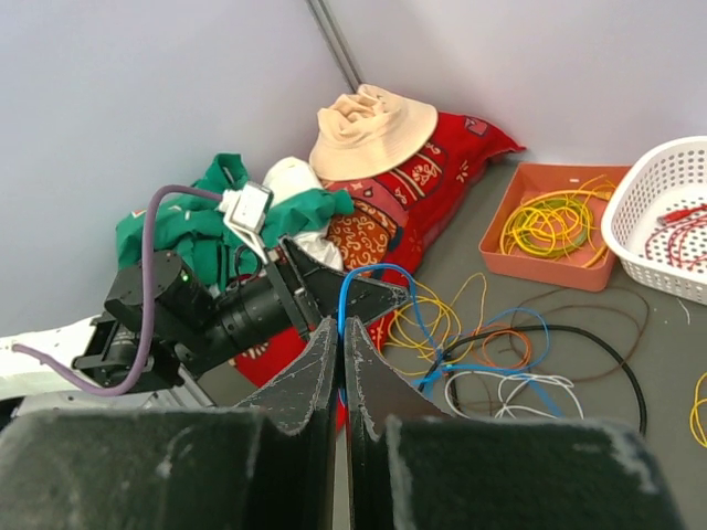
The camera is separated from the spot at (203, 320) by 37.2 centimetres.
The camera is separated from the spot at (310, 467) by 4.8 centimetres.
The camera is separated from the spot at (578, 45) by 62.9 centimetres.
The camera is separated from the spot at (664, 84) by 59.6 centimetres.
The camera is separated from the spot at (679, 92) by 59.2 centimetres.
